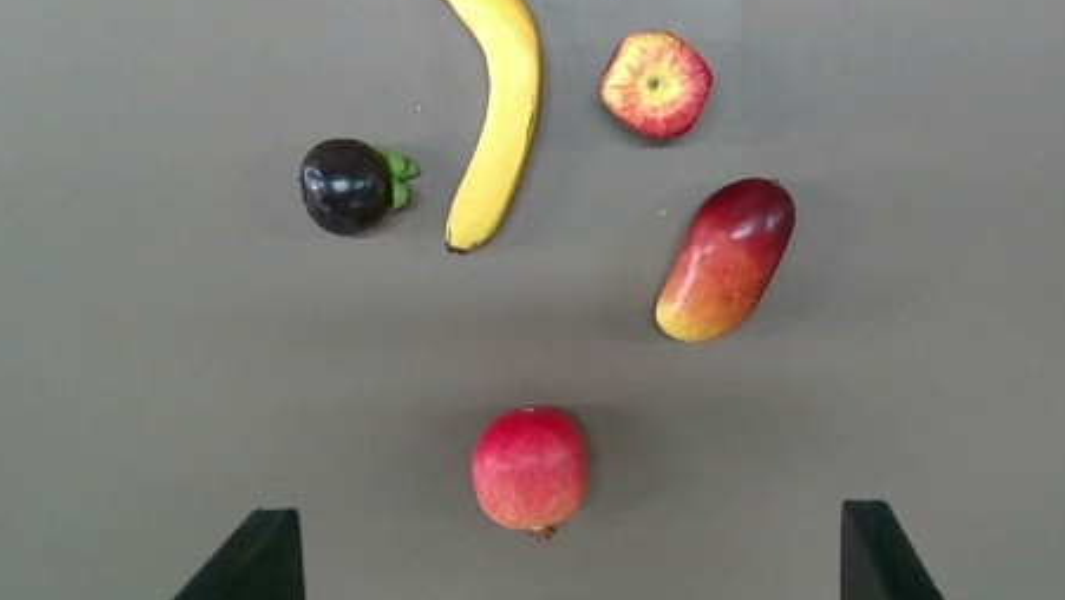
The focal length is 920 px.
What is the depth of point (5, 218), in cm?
61.8
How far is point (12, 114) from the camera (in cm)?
61.1
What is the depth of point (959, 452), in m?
0.656
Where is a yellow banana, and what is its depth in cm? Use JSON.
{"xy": [482, 3], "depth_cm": 58.7}
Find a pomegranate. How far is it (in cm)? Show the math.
Location: (530, 452)
Endpoints: (530, 407), (530, 532)
Size in the image = 532 − 407 = 125 px
Real size ≈ 7.9 cm
Depth = focal length × real size / size in the image = 920 × 7.9 / 125 = 58.1 cm
